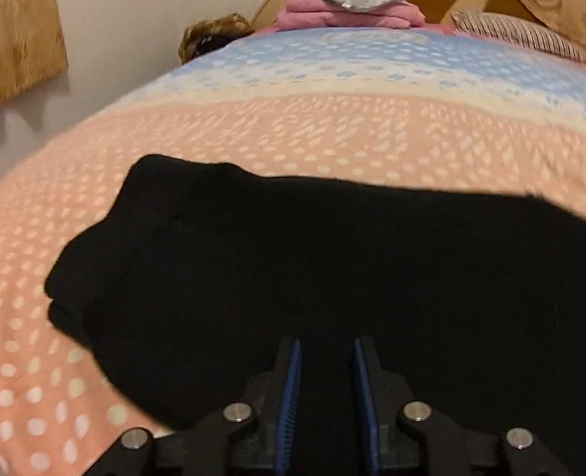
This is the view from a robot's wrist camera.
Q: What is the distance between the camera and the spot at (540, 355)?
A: 10.3 centimeters
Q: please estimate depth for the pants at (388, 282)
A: 13.5 centimeters
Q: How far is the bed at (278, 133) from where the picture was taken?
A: 30.3 centimeters
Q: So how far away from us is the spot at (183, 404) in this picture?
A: 10.5 centimeters
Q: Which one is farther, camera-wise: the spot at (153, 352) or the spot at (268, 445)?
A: The spot at (153, 352)
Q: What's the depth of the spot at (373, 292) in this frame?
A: 13.3 centimeters
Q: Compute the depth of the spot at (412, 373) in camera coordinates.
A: 10.9 centimeters
